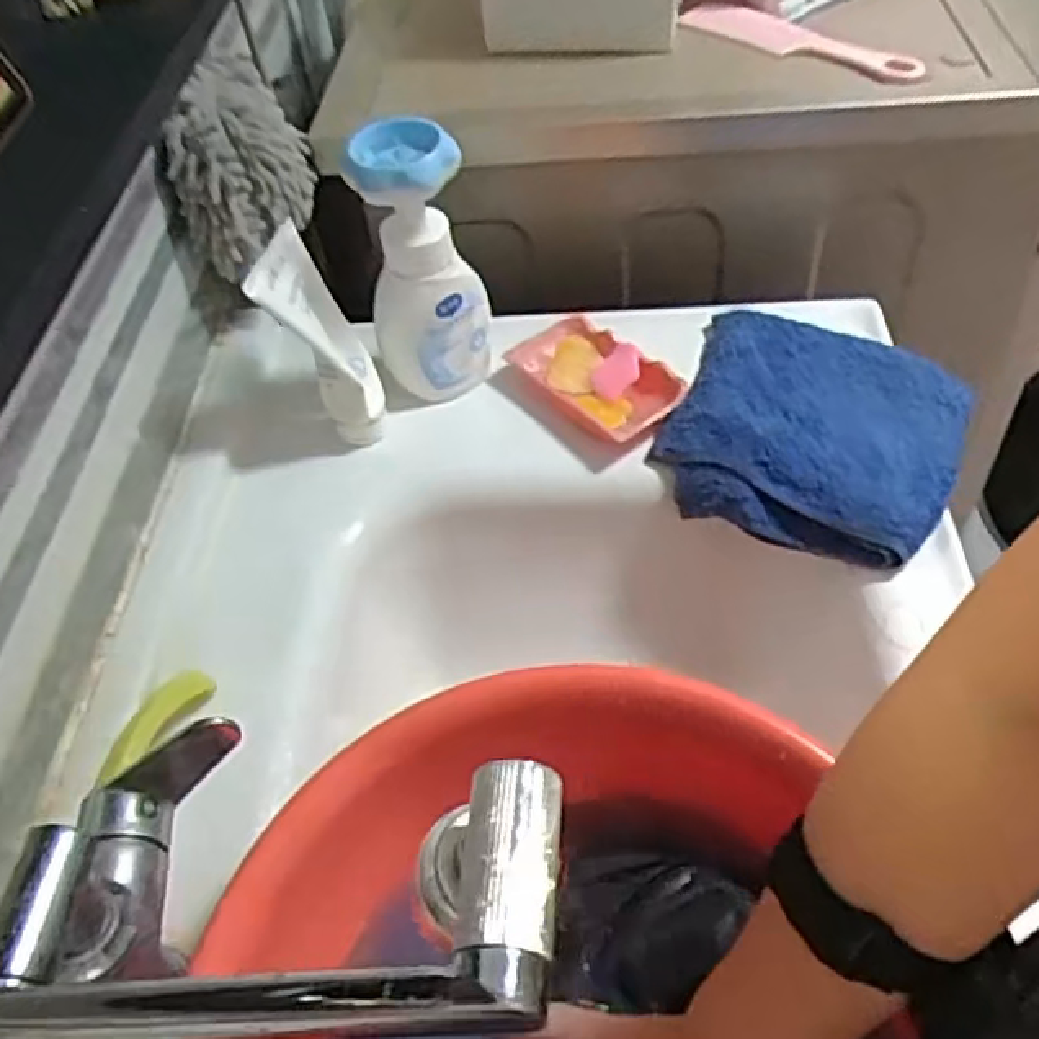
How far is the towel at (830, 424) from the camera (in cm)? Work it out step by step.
Opposite edges: (673, 409), (956, 481)
Actual size ≈ 19.8 cm
Size in the image = √((956 - 673)² + (481 - 409)²) = 292 px
Focal length ≈ 960 px
Distance from the camera = focal length · actual size / size in the image = 960 · 19.8 / 292 = 65.1 cm
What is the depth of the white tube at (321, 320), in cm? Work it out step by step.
Opposite edges: (269, 240), (371, 419)
Actual size ≈ 13.5 cm
Size in the image = √((371 - 269)² + (419 - 240)²) = 206 px
Distance from the camera = focal length · actual size / size in the image = 960 · 13.5 / 206 = 62.9 cm
